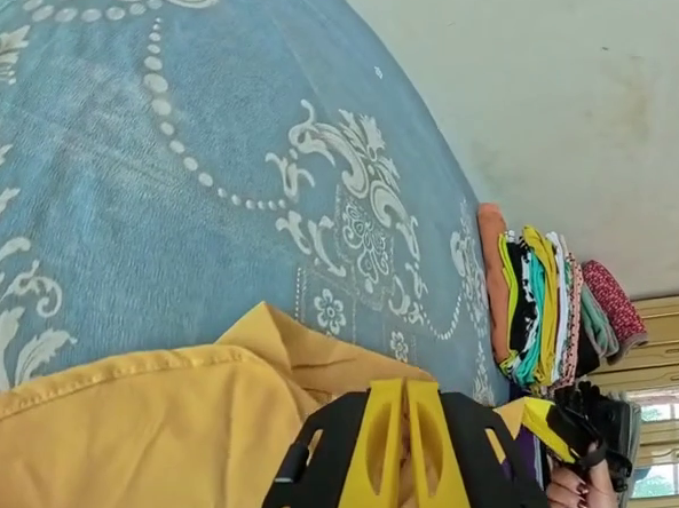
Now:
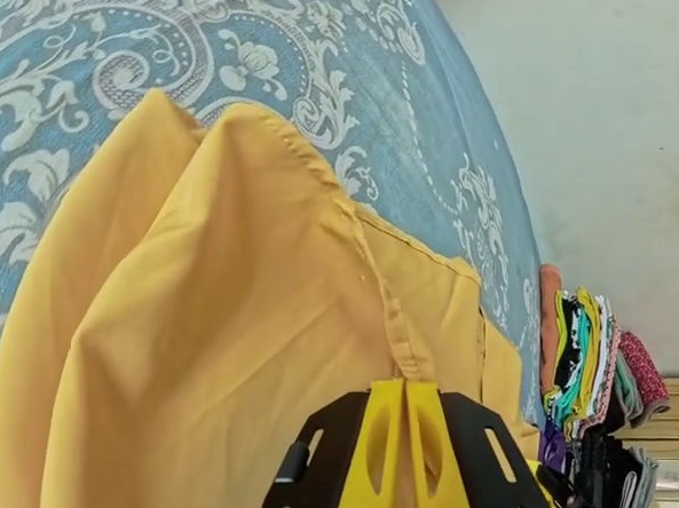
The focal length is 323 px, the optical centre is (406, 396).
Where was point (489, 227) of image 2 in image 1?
[371, 191]
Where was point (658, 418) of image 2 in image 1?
[637, 350]
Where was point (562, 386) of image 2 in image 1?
[519, 350]
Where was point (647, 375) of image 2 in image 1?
[619, 308]
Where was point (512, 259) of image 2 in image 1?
[425, 216]
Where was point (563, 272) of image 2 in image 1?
[505, 210]
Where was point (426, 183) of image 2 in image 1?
[197, 190]
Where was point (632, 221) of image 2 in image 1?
[580, 138]
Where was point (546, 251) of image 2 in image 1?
[481, 186]
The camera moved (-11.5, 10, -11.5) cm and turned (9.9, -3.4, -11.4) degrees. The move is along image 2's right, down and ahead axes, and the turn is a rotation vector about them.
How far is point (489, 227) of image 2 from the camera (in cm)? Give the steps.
Same point in image 1: (371, 191)
Lens distortion: too large to triangulate
Depth ≈ 47.7 cm
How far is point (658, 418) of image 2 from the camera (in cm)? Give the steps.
Same point in image 1: (637, 350)
Lens distortion: too large to triangulate
Depth ≈ 140.6 cm
